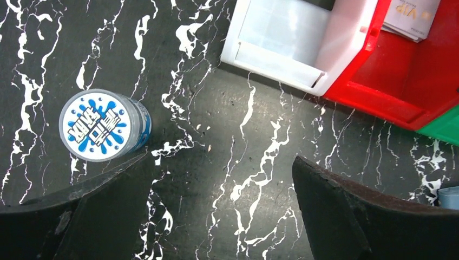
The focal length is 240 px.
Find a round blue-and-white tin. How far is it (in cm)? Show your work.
Pixel: (104, 119)
Endpoints: (94, 161), (114, 93)
Size in pixels = √((114 − 94)² + (161 − 93)²) = 71 px
Physical size ≈ 6.2 cm
Depth = focal length × physical size ÷ size in pixels = 240 × 6.2 ÷ 71 = 21.0 cm
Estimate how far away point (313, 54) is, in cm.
28.6
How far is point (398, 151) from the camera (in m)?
0.299
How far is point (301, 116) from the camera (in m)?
0.288
